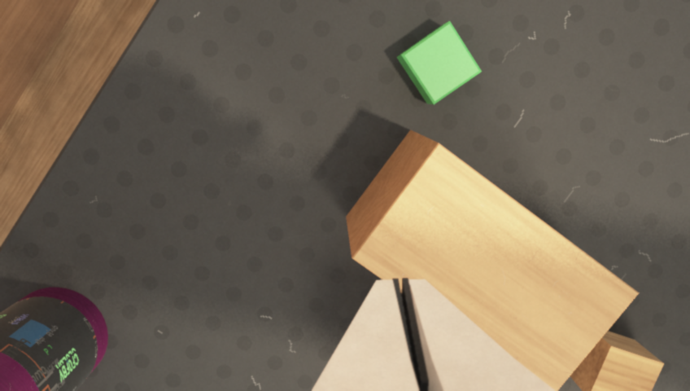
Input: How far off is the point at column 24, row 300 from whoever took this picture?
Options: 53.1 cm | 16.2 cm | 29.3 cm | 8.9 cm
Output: 29.3 cm
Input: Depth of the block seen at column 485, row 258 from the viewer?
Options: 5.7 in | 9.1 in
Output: 9.1 in
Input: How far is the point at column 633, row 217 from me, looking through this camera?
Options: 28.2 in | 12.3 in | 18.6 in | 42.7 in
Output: 12.3 in
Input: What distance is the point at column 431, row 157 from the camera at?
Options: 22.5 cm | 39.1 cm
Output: 22.5 cm
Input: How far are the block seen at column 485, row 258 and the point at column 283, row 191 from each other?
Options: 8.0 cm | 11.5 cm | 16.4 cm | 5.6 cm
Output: 11.5 cm
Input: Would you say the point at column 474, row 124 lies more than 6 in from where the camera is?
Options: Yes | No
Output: Yes
